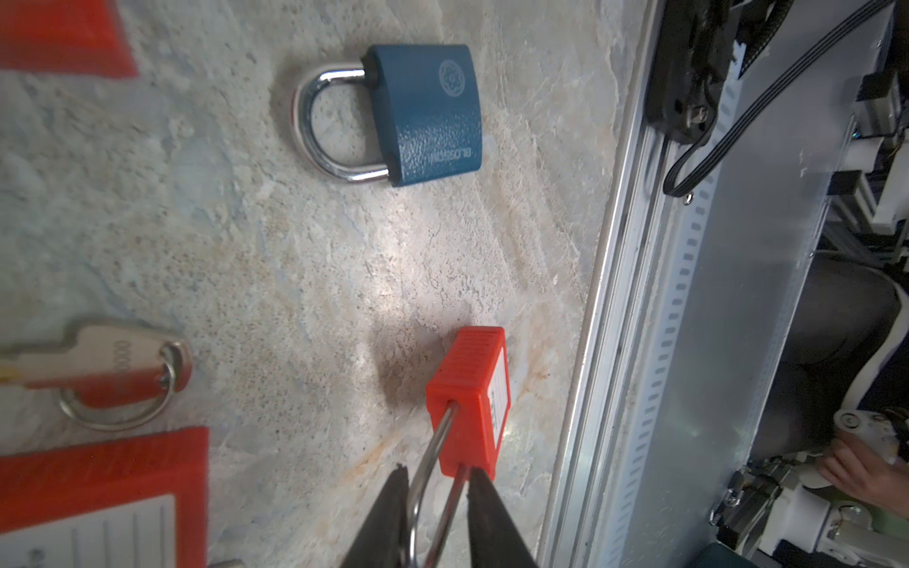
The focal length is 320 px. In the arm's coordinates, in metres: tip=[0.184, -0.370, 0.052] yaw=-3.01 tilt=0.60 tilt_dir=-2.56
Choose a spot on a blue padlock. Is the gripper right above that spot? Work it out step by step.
Blue padlock: at (418, 79)
Where the gripper would land: (377, 412)
Error right in the picture ≈ 0.011 m
Error up in the picture ≈ 0.112 m
Picture right, in the arm's axes = (cos(yaw), sin(yaw)) = (cos(-3.01), sin(-3.01)) = (-0.991, -0.131)
Picture up, in the arm's axes = (-sin(yaw), cos(yaw)) = (0.131, -0.991)
Move = error right × picture right + error up × picture up = 0.011 × (-0.991, -0.131) + 0.112 × (0.131, -0.991) = (0.004, -0.112) m
New position = tip + move = (0.184, -0.370) + (0.004, -0.112) = (0.188, -0.482) m
Distance to move = √(0.004² + (-0.112)²) = 0.112 m
Lined up (within 0.02 m)? 0.112 ≥ 0.02, so no
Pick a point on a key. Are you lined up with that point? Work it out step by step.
Key: at (109, 363)
Where the gripper would land: (377, 412)
Error right in the picture ≈ -0.073 m
Error up in the picture ≈ 0.038 m
Picture right, in the arm's axes = (cos(yaw), sin(yaw)) = (cos(-3.01), sin(-3.01)) = (-0.991, -0.131)
Picture up, in the arm's axes = (-sin(yaw), cos(yaw)) = (0.131, -0.991)
Move = error right × picture right + error up × picture up = -0.073 × (-0.991, -0.131) + 0.038 × (0.131, -0.991) = (0.077, -0.028) m
New position = tip + move = (0.184, -0.370) + (0.077, -0.028) = (0.261, -0.398) m
Distance to move = √(0.077² + (-0.028)²) = 0.082 m
Lined up (within 0.02 m)? 0.082 ≥ 0.02, so no
